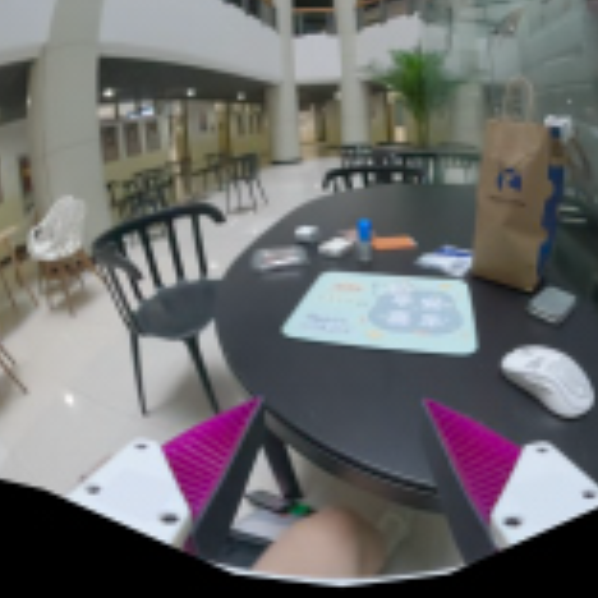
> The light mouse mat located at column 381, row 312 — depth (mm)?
486 mm
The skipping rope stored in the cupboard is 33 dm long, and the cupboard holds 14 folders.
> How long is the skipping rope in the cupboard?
The skipping rope is 33 dm long.
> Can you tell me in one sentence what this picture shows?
A gripper with pink ridged fingers faces a dark round table holding a paper bag, a pale mat, a white mouse and some small items, in a bright hall with chairs and columns.
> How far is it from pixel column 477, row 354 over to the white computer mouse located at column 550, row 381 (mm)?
110 mm
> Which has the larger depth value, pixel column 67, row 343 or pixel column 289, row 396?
pixel column 67, row 343
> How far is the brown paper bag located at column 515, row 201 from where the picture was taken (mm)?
431 mm
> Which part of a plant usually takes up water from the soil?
The roots
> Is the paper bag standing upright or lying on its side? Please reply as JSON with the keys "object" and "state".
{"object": "paper bag", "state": "upright"}
